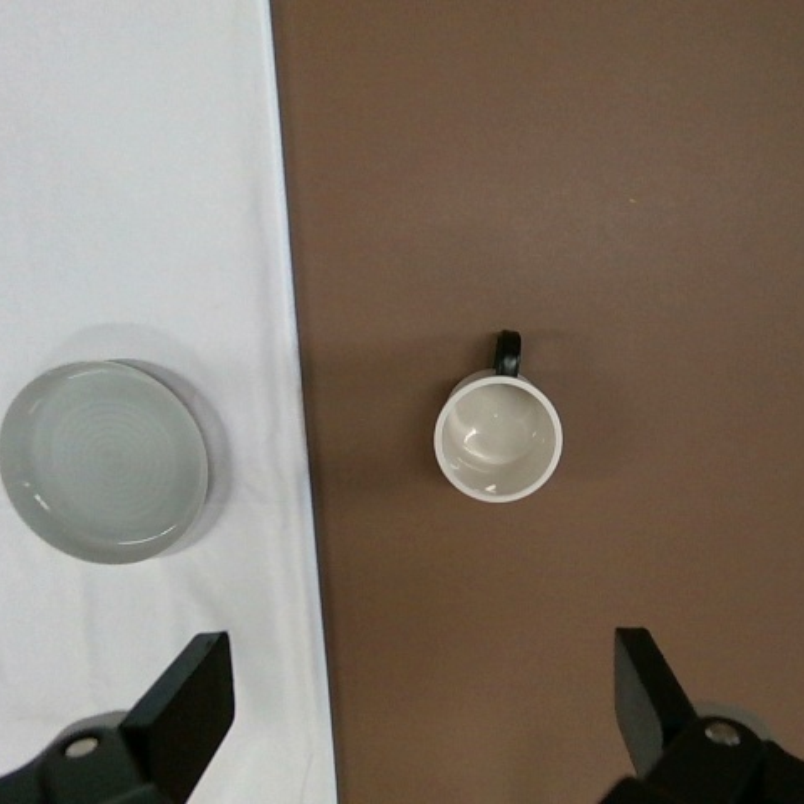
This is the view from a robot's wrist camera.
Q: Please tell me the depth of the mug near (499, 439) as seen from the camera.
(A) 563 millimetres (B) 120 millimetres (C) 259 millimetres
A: (A) 563 millimetres
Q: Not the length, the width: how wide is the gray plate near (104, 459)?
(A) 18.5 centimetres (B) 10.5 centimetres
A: (A) 18.5 centimetres
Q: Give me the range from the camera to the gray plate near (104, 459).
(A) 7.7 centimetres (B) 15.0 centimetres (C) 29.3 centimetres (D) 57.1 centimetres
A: (D) 57.1 centimetres
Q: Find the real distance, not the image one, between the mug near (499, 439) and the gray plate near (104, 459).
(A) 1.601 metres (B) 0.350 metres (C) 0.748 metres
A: (B) 0.350 metres
